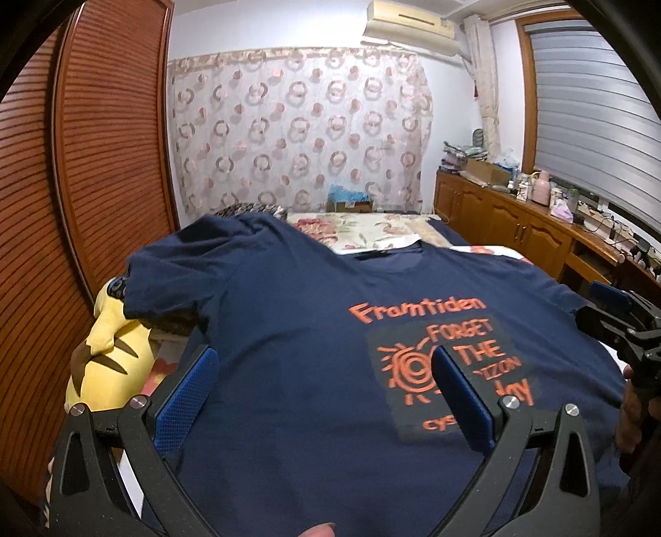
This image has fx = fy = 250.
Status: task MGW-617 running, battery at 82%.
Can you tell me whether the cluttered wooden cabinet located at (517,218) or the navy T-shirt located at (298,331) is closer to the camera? the navy T-shirt
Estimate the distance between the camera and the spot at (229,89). about 1.49 m
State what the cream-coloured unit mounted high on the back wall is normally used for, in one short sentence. It is normally used to cool the air in a room.
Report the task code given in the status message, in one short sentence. The task code is MGW-617.
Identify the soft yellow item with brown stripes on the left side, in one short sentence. It is a plush toy.
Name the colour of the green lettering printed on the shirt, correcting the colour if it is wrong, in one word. Orange
